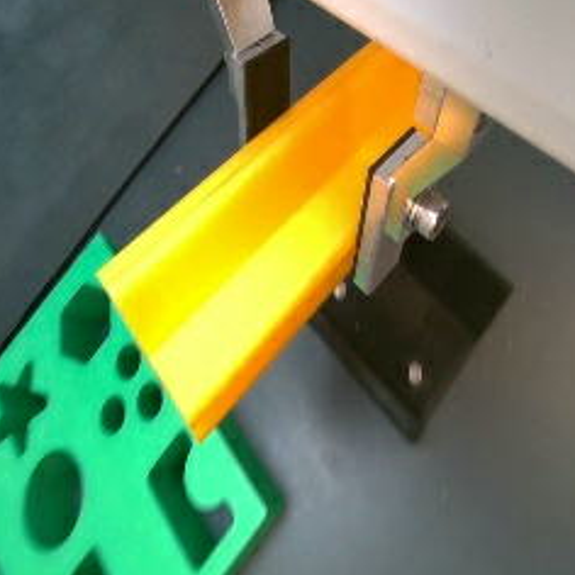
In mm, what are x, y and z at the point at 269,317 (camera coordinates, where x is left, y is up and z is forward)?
(6, -8, 131)

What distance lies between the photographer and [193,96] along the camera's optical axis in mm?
402

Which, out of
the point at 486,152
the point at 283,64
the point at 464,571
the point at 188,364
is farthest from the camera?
the point at 486,152

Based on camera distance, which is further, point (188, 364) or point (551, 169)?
point (551, 169)

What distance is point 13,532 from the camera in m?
0.29

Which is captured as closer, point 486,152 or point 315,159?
point 315,159

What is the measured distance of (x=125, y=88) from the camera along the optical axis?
37.7 cm

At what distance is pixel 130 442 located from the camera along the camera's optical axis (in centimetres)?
28.1

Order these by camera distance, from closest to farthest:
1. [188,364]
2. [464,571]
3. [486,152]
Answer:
1. [188,364]
2. [464,571]
3. [486,152]

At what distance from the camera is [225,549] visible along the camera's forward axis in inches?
9.76

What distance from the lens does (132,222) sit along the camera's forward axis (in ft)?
1.28

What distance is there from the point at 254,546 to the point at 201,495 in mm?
60

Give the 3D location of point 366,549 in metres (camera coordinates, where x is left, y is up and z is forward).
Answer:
(-0.057, -0.142, 0.273)

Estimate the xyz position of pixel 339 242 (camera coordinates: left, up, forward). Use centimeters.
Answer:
(-2.0, 1.3, 14.4)

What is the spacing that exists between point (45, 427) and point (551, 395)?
0.38m

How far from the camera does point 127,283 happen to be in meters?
0.12

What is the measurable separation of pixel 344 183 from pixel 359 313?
0.16 m

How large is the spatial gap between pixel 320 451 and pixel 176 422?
110mm

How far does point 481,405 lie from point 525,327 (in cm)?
5.6

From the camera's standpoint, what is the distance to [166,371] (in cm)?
12.1

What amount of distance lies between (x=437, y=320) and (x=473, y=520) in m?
0.11

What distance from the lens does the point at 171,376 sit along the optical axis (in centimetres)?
12.0

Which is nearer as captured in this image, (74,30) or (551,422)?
(551,422)
